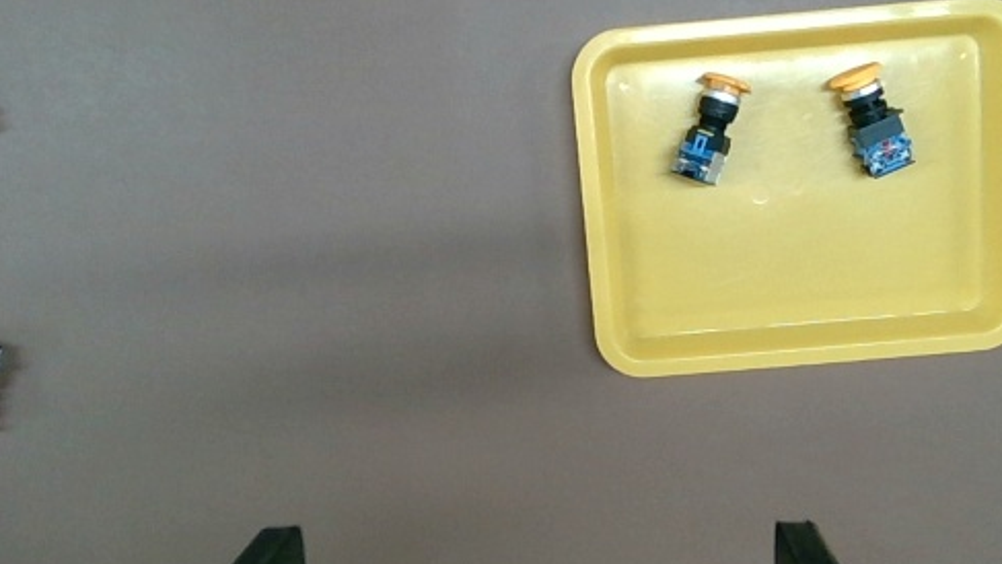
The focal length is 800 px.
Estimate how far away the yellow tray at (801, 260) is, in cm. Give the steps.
Real size ≈ 25.9 cm
Edges: (797, 16), (825, 360)
Apparent size = √((825 − 797)² + (360 − 16)²) = 345 px
Distance = focal length × real size ÷ apparent size = 800 × 25.9 ÷ 345 = 60.1 cm
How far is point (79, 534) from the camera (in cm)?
68.0
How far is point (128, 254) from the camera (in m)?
0.637
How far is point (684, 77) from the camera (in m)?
0.603
